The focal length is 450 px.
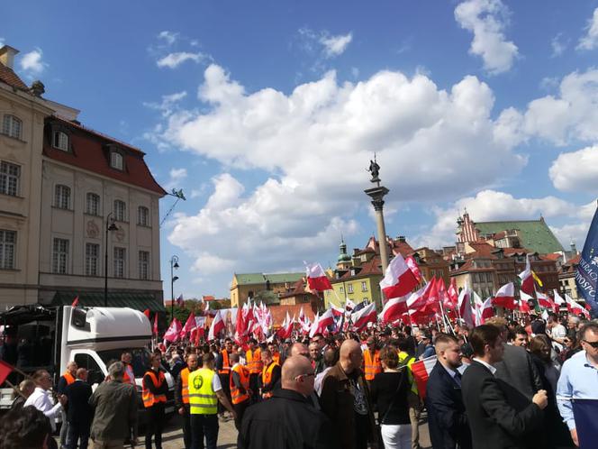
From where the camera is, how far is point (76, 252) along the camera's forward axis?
28078 mm

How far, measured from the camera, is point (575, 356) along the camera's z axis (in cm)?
443

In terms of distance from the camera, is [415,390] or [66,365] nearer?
[415,390]

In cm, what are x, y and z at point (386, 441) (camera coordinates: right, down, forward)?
(109, 268, 559)

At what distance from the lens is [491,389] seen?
369 centimetres

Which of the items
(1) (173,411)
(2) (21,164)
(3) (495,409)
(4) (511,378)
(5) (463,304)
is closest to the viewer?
(3) (495,409)

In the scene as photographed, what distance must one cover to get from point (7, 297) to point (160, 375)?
19338 millimetres

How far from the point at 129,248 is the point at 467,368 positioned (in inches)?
1220

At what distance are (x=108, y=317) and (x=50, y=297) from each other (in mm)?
16011

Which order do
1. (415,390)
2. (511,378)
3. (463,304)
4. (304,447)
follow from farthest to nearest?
(463,304) → (415,390) → (511,378) → (304,447)

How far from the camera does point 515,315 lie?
142ft

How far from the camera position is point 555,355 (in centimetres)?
733

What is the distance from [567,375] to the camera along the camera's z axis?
4355 millimetres

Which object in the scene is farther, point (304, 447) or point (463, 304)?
point (463, 304)

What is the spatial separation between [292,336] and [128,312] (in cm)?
1811

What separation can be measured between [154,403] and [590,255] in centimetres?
869

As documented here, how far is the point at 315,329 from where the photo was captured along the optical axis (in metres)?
20.5

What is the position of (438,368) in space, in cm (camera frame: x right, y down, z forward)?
(160, 165, 520)

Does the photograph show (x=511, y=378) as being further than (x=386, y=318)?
No

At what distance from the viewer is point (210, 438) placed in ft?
24.5

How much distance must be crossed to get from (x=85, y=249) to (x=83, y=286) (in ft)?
7.82

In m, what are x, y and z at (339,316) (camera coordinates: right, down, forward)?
(2.83, 6.31, 31.19)

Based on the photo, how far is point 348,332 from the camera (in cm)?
2255
